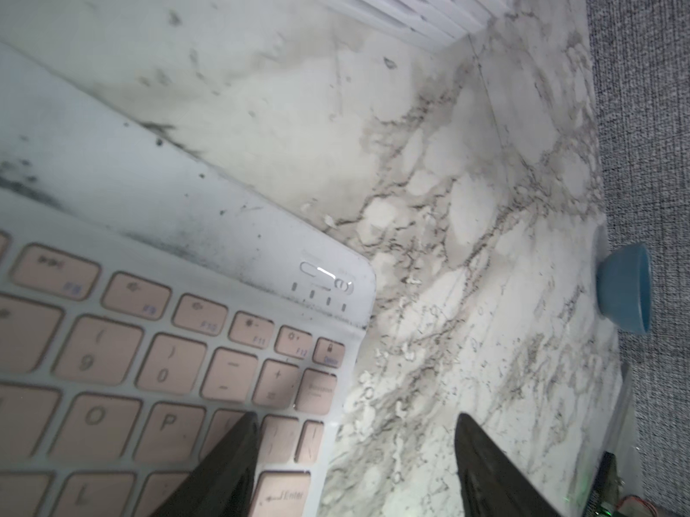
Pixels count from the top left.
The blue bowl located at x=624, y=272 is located forty-two centimetres from the end effector's fingertips.
